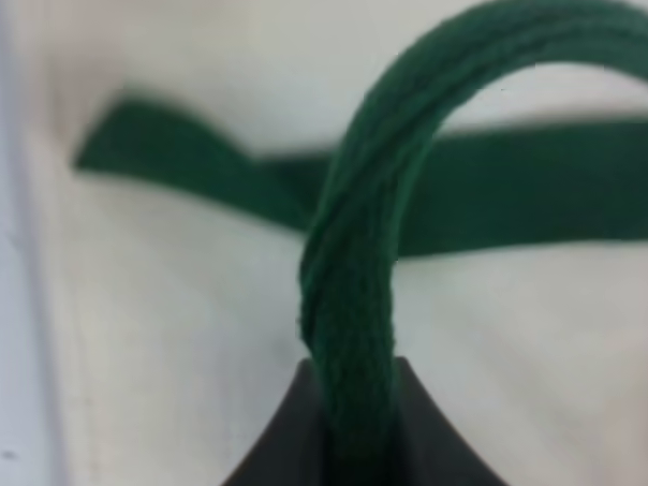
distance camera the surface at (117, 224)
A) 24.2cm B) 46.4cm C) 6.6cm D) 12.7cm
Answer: A
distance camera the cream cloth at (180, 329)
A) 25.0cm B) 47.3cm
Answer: A
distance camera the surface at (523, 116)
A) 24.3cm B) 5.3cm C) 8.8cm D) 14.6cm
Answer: A
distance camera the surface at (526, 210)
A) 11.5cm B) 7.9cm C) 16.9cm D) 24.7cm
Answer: D
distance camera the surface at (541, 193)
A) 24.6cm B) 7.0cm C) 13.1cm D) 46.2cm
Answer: A
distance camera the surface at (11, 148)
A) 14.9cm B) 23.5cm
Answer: B
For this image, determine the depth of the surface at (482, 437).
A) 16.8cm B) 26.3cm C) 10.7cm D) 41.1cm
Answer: B
